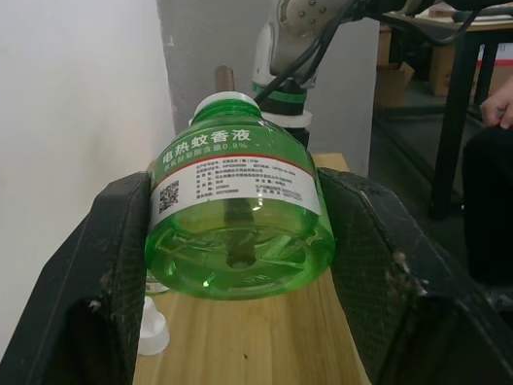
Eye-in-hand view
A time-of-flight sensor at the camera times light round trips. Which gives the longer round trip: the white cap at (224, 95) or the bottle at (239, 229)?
the white cap
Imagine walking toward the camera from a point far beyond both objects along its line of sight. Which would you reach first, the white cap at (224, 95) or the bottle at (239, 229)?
the white cap
